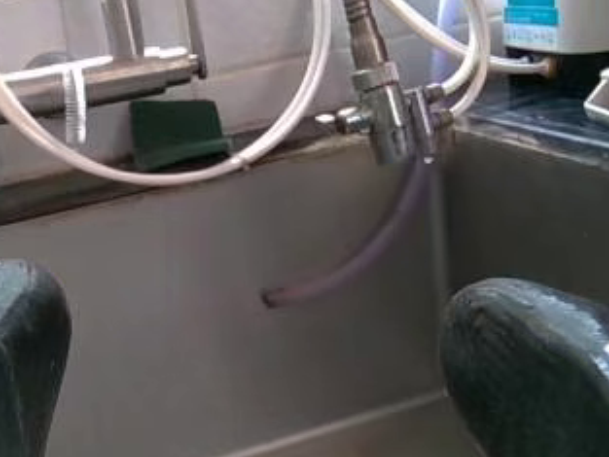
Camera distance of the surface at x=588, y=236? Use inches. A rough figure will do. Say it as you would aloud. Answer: seventeen inches
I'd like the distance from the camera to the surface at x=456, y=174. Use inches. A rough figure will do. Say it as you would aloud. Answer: twenty-one inches
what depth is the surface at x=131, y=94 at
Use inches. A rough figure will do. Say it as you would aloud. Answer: nineteen inches
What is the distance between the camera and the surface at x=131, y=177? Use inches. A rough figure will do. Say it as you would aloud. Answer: nineteen inches
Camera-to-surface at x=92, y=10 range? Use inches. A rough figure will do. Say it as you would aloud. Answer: twenty inches
